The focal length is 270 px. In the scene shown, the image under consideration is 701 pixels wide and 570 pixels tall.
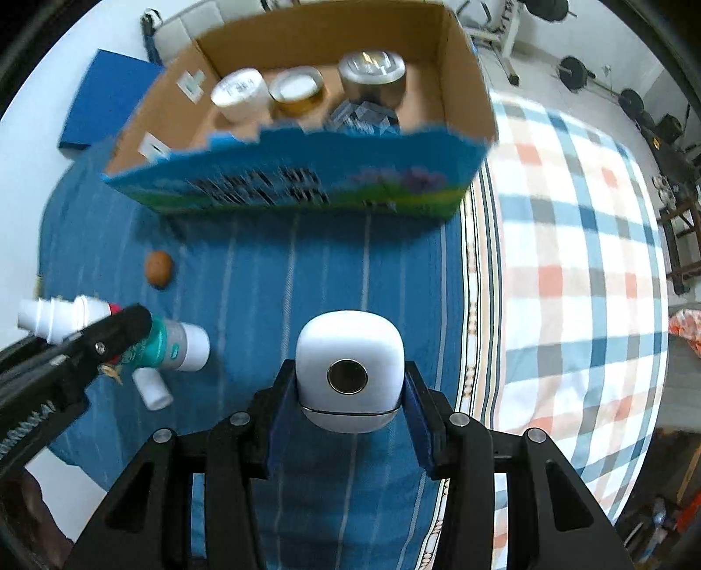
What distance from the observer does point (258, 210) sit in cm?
23.3

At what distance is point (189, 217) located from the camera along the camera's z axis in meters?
0.24

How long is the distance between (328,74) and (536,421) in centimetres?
43.9

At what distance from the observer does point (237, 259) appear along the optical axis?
230mm

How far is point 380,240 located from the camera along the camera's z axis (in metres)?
0.22

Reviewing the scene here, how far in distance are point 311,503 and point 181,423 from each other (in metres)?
0.15

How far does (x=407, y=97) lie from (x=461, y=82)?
3.23 inches

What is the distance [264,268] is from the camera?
225 mm

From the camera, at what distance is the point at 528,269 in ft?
0.65

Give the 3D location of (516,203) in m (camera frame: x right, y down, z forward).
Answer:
(0.157, -0.088, 0.207)

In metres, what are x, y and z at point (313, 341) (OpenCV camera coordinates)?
(-0.014, 0.018, 0.105)

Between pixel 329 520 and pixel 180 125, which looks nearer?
pixel 329 520

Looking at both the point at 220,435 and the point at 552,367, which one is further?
the point at 552,367

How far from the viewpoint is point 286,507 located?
0.19m

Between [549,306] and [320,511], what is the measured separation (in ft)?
0.91

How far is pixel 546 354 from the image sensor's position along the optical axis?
7.31 inches

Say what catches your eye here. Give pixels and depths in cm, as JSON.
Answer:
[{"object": "steel canister", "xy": [373, 77], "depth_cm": 18.7}, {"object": "white tub", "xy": [240, 95], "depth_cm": 22.4}, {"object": "gold-rimmed tin", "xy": [298, 90], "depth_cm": 22.7}, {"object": "white rounded case", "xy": [348, 377], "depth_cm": 10.3}]

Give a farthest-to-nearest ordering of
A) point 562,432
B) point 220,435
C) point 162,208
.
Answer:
point 162,208 → point 562,432 → point 220,435
